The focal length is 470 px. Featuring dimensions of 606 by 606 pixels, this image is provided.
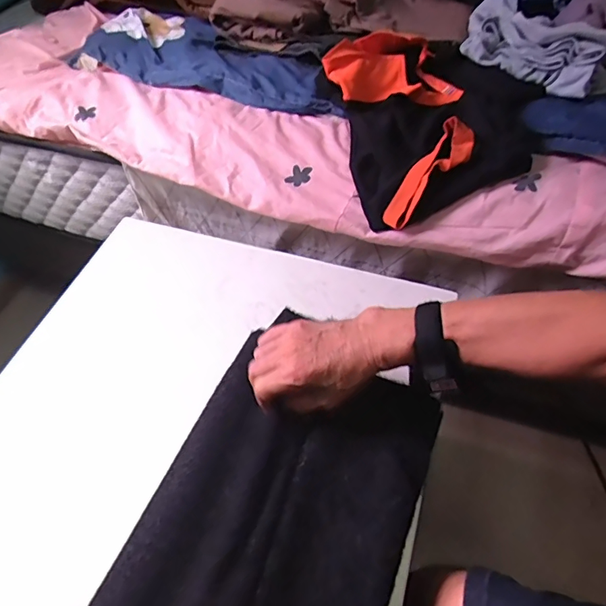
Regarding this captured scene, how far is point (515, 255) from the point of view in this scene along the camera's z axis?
1.805 feet

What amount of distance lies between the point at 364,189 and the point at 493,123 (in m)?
0.180

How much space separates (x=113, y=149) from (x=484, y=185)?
1.636 feet

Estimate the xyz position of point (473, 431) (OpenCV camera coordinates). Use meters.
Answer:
(0.327, 0.247, 0.907)

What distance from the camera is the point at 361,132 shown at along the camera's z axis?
2.054ft

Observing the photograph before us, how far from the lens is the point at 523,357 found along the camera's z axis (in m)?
0.379

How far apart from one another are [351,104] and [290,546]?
0.533m

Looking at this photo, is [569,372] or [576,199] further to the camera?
[576,199]

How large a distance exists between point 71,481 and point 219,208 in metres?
0.401

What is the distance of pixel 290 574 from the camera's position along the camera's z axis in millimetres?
405

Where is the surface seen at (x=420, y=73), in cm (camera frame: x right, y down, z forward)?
(16.7, -32.5, 67.0)

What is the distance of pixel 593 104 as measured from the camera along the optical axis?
64.3cm

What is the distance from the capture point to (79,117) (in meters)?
0.691

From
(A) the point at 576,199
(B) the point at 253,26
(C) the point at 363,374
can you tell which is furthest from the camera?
(B) the point at 253,26

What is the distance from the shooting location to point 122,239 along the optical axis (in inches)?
26.31

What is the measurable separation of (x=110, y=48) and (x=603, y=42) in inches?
28.59

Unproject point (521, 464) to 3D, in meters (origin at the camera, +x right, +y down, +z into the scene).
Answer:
(0.403, 0.298, 0.870)

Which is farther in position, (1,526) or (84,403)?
(84,403)

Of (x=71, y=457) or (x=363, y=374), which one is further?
(x=71, y=457)

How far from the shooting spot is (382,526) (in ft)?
1.392

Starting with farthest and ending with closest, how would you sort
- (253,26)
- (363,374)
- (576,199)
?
1. (253,26)
2. (576,199)
3. (363,374)

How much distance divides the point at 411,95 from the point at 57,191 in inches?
23.04

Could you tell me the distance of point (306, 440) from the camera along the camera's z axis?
472 millimetres
